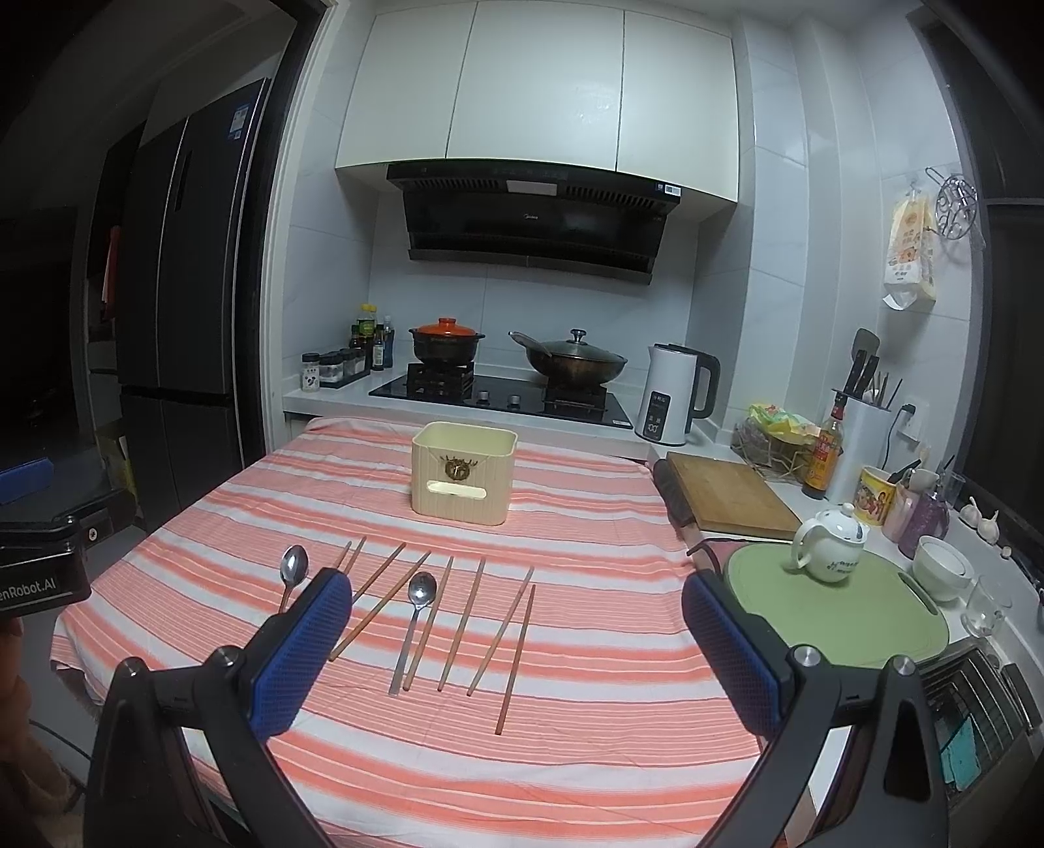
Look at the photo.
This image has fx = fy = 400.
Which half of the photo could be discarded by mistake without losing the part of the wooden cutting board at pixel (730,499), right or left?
Left
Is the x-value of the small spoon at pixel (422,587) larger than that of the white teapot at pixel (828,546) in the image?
No
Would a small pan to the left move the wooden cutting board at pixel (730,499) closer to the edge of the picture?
Yes
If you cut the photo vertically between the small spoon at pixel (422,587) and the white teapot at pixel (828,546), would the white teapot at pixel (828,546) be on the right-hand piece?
Yes
